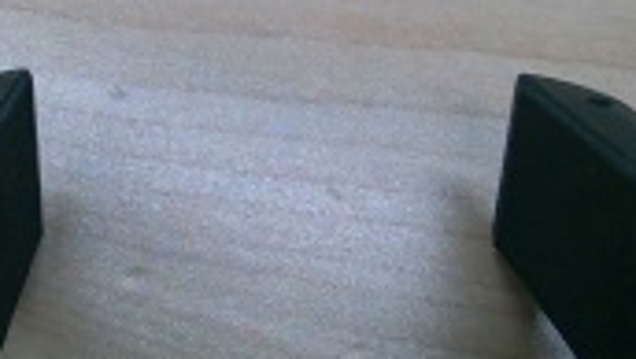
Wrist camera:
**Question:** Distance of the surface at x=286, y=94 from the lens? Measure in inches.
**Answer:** 5

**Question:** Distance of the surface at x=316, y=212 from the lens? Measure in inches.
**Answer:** 4

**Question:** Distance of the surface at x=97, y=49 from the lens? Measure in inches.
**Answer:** 5

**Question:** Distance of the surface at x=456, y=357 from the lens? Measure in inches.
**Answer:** 4

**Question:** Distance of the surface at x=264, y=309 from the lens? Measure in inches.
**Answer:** 4

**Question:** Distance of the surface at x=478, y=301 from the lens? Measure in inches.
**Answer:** 4

